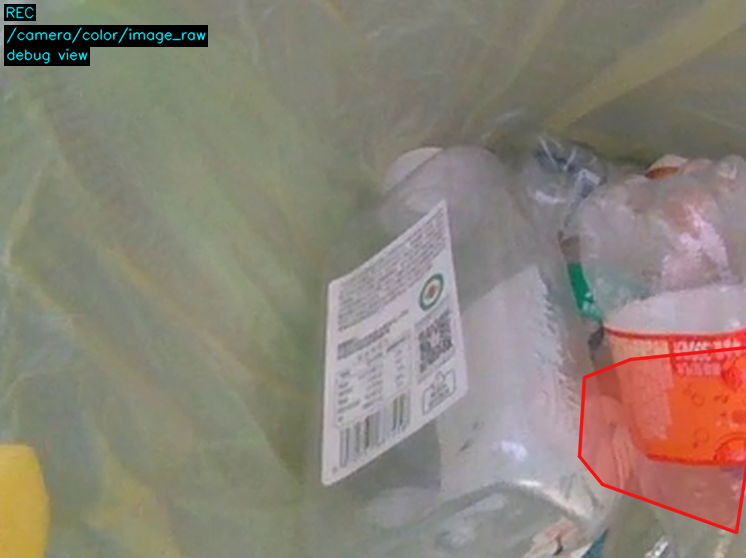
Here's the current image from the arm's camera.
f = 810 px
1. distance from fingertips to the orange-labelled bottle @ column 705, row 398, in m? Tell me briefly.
0.167 m away.
